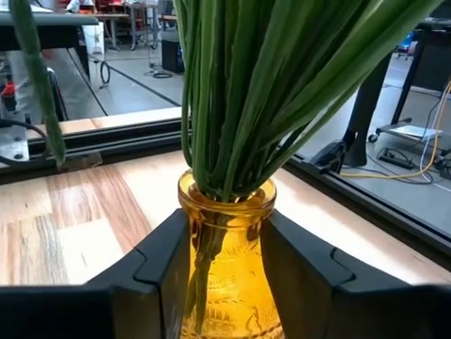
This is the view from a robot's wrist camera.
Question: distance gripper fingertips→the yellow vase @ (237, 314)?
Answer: about 3.2 centimeters

